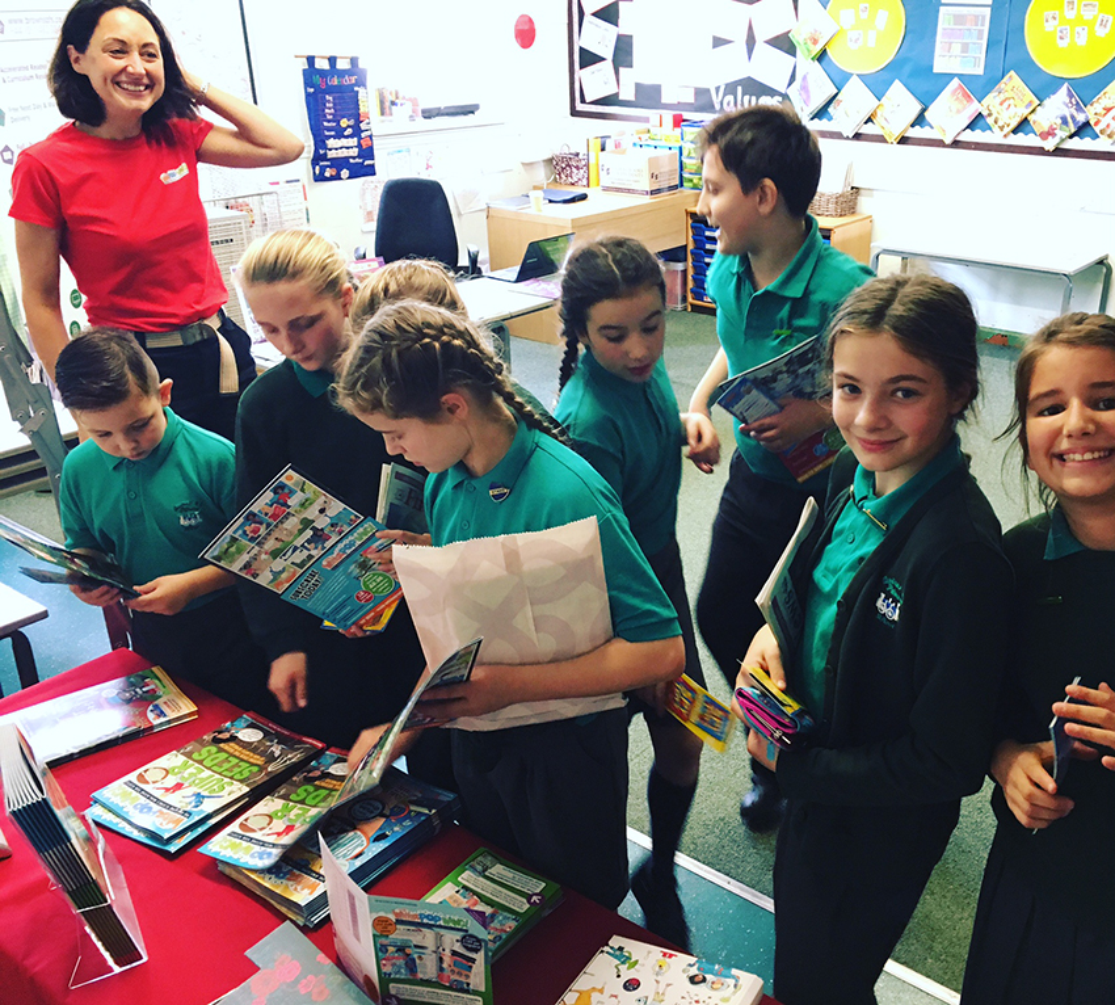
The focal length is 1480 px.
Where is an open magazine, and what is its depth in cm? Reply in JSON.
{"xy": [311, 554], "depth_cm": 205.2}
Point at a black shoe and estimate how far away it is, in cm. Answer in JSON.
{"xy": [660, 904], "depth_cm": 252.6}
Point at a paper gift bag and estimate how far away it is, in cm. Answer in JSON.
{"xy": [512, 606], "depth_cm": 182.1}
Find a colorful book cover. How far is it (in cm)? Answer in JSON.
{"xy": [206, 776], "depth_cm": 204.8}
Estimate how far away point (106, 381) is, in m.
2.264
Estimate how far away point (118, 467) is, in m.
2.340
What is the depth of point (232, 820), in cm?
197.8
